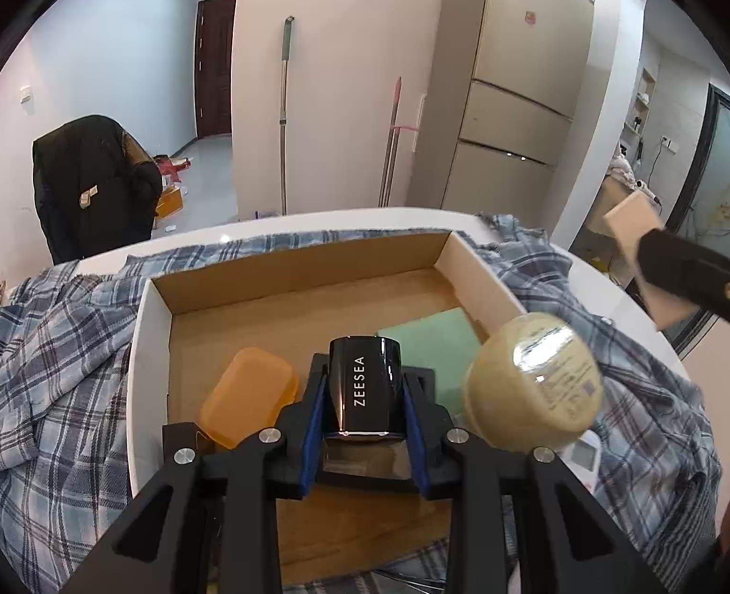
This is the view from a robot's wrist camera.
depth from camera for point (552, 264)
I need it in inches. Answer: 10.5in
What depth would a depth sensor at the camera report for point (248, 146)? I need it in inches. Answer: 47.8in
Guess how far point (443, 96) is from the lens. I need it in inches. Answer: 38.6in
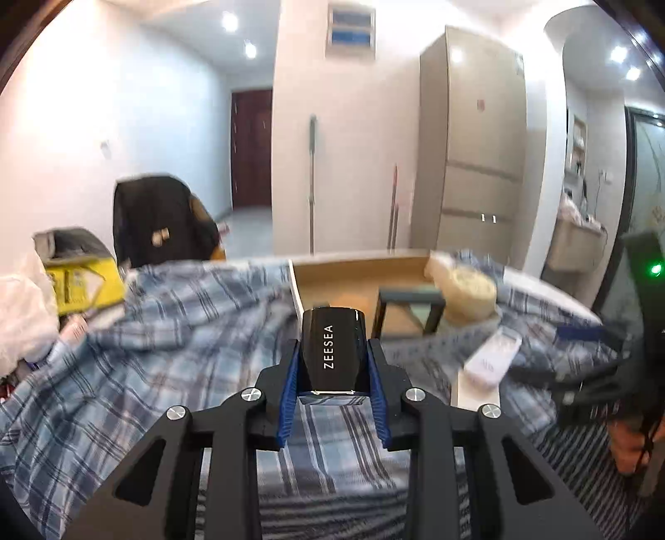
depth from camera for point (125, 196)
I need it in inches. Answer: 37.7in
What depth would a depth sensor at the camera report for point (215, 241)? I need it in inches. Answer: 52.8in
Guess how far point (329, 153) is from the lens. I need it in inches. Answer: 57.8in
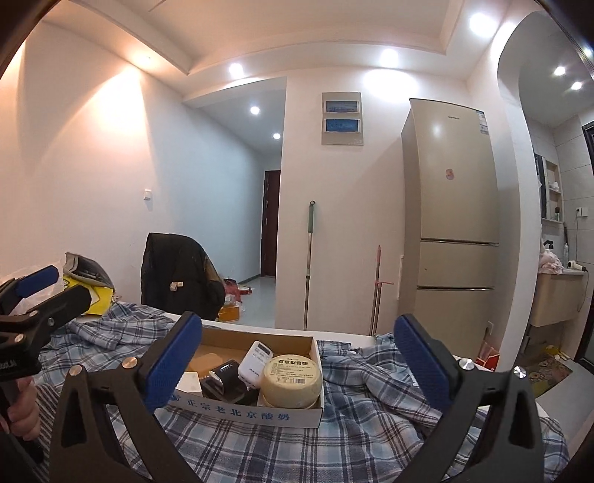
depth from camera for point (157, 413)
I need it in inches. Answer: 7.4in
What depth would a depth sensor at the camera report for point (190, 178)? I need it in inches. Answer: 94.1in
Guess how far point (347, 125) is from the lens. I need it in inches. Answer: 61.3in
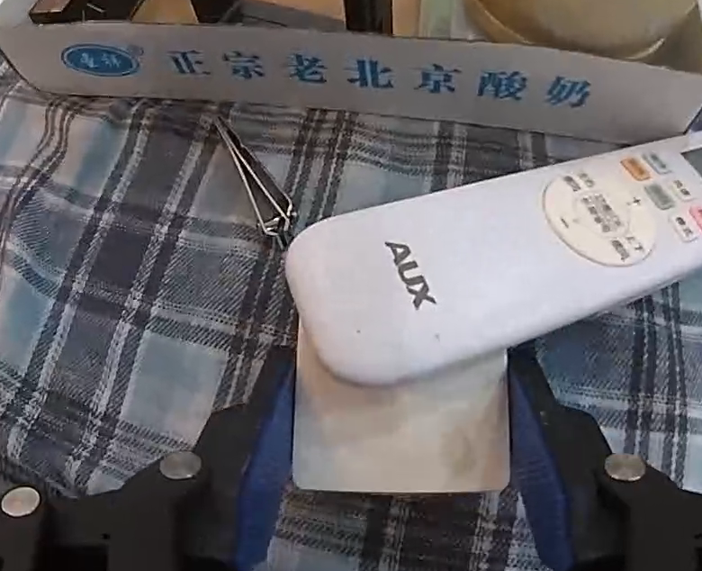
depth from camera for point (322, 454)
I need it in inches. Answer: 4.5in
What depth would a depth sensor at the camera report for point (625, 16)? I need it in inches. Answer: 4.4in
Guess how far point (499, 224) is from the lens. I need it in inches. Answer: 4.7in
